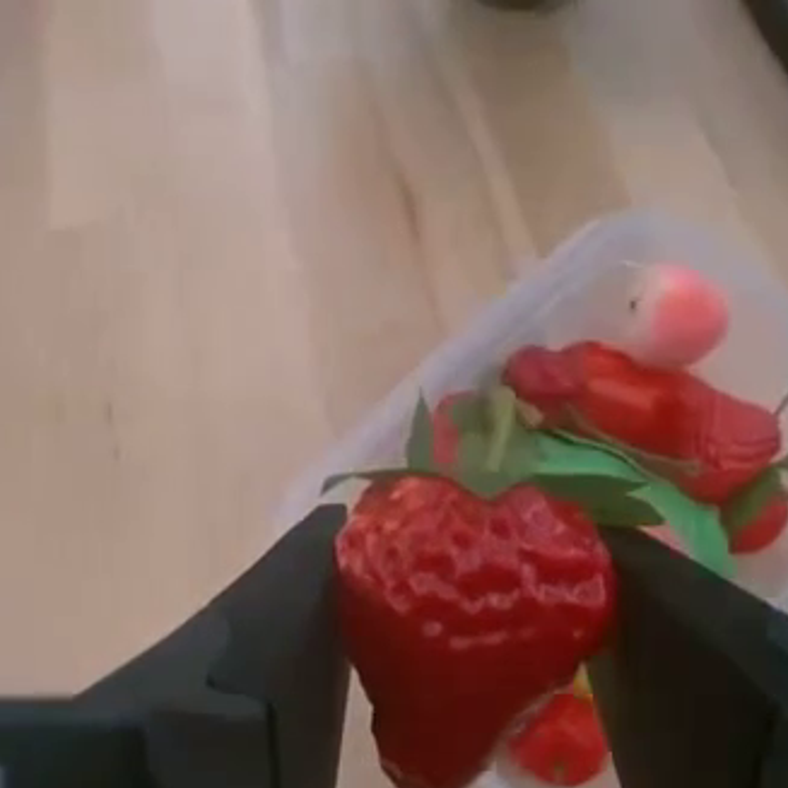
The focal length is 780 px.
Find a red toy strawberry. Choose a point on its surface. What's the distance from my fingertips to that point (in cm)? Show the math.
Where the fingertips would meet: pixel (450, 564), depth ≈ 10.9 cm
Red toy strawberry: pixel (466, 632), depth ≈ 8.3 cm
Forward = object depth - fingertip depth = 8.3 - 10.9 = -2.6 cm
Right of the fingertips ≈ -0.1 cm
Down from the fingertips ≈ 0.3 cm
Total distance = √(forward² + right² + down²) = √((-2.6)² + (-0.1)² + 0.3²) = 2.6 cm
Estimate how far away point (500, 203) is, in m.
0.319
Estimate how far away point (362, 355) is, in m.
0.284
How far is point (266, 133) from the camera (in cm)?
33.1
